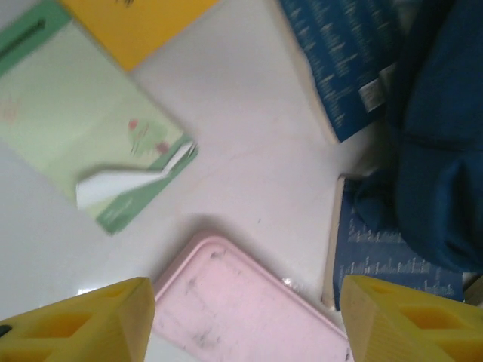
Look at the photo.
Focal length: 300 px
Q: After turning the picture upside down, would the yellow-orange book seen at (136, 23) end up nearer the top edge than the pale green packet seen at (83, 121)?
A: no
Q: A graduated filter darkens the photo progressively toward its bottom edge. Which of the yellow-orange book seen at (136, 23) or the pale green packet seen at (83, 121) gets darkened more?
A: the pale green packet
